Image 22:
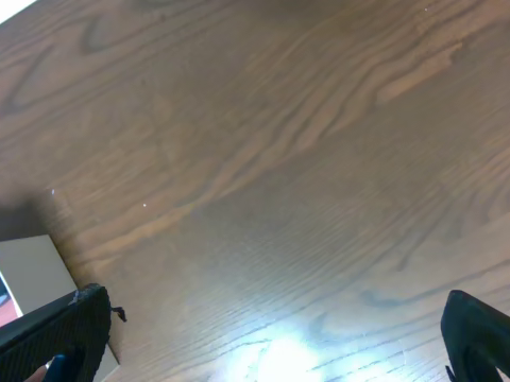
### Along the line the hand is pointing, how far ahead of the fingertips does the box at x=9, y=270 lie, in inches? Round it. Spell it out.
eight inches

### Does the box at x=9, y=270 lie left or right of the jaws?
left

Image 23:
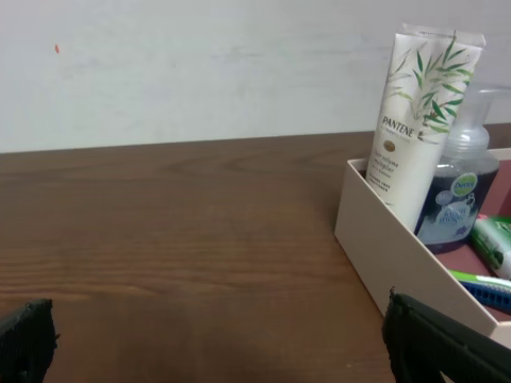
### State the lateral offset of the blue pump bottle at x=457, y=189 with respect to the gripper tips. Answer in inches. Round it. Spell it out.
right: nine inches

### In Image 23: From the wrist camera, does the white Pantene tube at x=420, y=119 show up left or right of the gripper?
right

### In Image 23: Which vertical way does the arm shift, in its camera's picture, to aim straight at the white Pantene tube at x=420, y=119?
up

